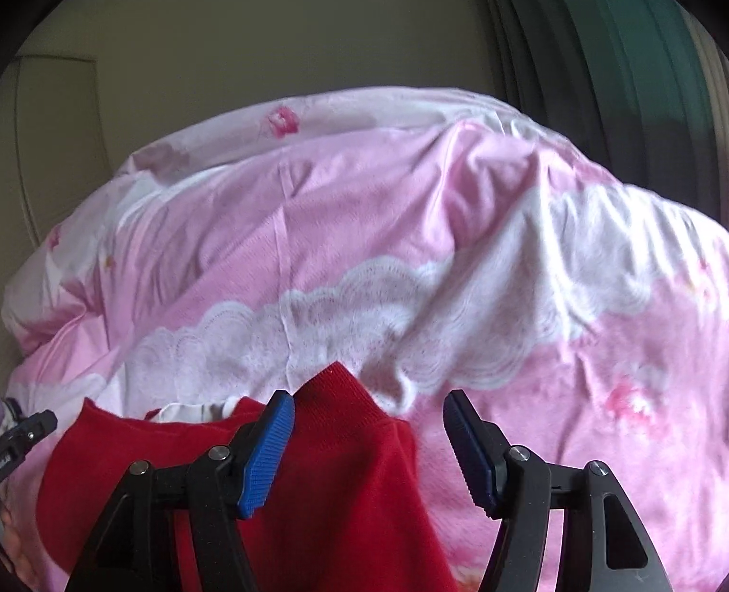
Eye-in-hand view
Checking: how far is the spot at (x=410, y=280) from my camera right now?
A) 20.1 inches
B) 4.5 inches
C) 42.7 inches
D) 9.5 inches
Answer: D
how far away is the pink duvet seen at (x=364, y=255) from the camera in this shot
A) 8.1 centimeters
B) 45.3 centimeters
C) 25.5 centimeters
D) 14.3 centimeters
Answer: C
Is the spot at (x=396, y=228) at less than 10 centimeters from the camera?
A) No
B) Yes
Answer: A
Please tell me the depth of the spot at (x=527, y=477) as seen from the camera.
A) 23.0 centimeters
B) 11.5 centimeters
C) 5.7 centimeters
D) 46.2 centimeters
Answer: C
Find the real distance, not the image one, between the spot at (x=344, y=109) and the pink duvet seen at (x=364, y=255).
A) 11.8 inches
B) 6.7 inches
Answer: A
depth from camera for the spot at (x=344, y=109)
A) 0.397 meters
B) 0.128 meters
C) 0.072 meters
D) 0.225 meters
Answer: A
